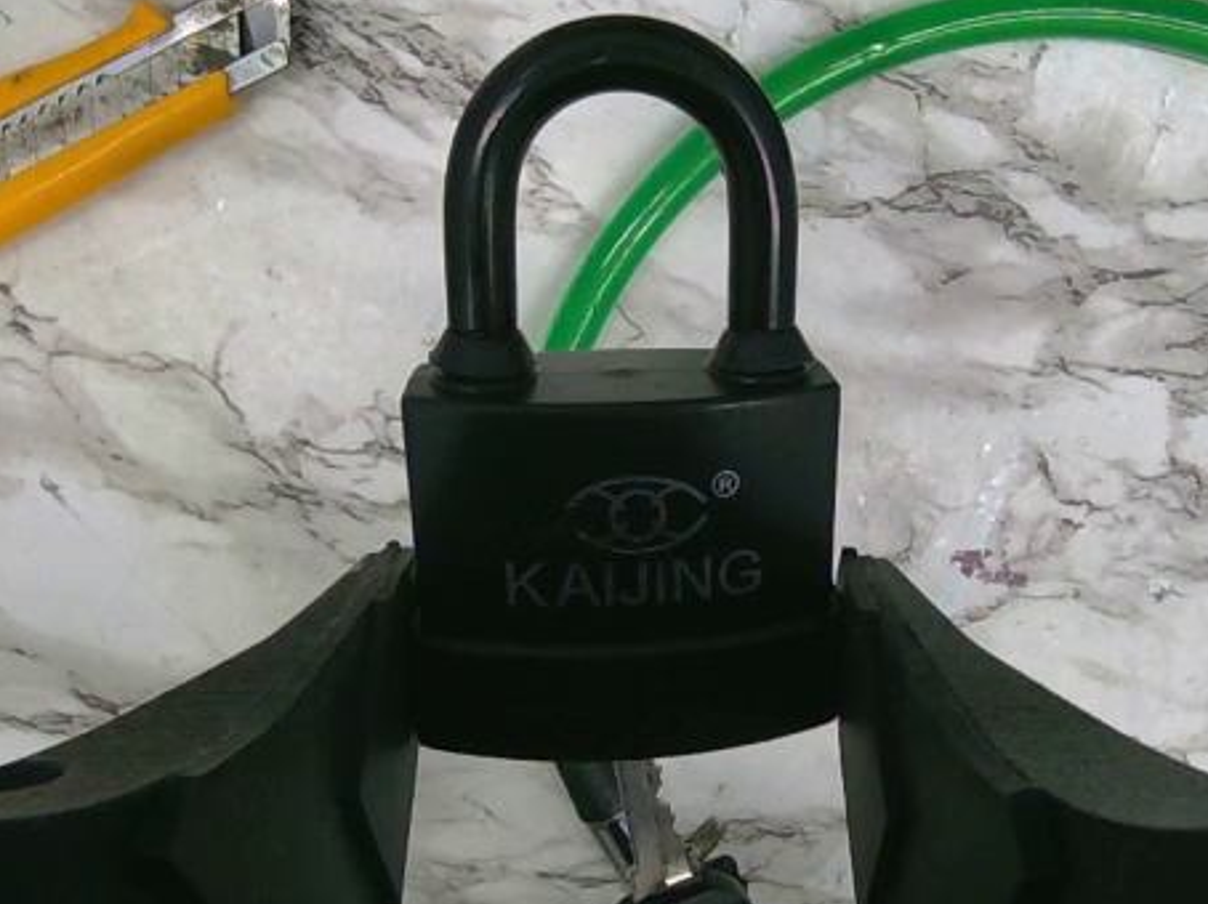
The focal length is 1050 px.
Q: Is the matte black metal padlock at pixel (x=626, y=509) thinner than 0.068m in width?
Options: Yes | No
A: Yes
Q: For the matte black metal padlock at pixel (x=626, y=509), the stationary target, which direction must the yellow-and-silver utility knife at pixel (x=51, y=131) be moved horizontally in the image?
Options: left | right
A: right
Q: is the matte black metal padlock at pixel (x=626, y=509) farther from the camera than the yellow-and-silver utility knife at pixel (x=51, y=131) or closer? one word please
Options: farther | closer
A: closer
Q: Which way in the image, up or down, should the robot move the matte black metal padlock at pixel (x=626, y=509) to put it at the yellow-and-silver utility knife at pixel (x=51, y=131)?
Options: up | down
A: up
